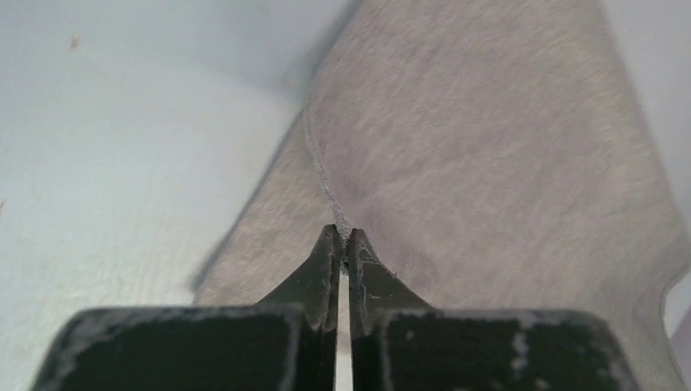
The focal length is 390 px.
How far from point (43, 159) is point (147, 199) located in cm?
3.7

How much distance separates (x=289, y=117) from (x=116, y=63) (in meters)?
0.069

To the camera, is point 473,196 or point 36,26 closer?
point 36,26

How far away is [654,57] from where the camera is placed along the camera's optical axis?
29.4 cm

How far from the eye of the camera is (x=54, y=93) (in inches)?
5.33

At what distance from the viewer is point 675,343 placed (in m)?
0.620

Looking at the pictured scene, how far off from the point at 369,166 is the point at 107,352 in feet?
0.589

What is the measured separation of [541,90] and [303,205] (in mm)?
171

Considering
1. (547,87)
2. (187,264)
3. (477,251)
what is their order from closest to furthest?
1. (187,264)
2. (547,87)
3. (477,251)

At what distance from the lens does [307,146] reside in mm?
187

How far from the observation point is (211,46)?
0.500ft

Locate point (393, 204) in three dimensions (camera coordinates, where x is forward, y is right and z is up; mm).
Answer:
(222, 27, -5)

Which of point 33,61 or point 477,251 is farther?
point 477,251

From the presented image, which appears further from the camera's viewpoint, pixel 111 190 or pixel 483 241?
pixel 483 241

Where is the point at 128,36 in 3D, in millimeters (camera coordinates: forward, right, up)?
(139, -77, 57)

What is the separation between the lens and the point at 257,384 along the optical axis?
0.102 ft

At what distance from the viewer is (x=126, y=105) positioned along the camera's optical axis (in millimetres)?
147

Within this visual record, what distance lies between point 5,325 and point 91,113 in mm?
93

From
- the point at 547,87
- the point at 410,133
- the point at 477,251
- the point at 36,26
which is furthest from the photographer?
the point at 477,251

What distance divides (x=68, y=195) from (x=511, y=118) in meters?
0.236

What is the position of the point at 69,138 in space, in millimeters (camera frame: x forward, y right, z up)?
(143, -100, 21)

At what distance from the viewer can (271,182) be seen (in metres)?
0.186

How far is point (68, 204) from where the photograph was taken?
151 mm
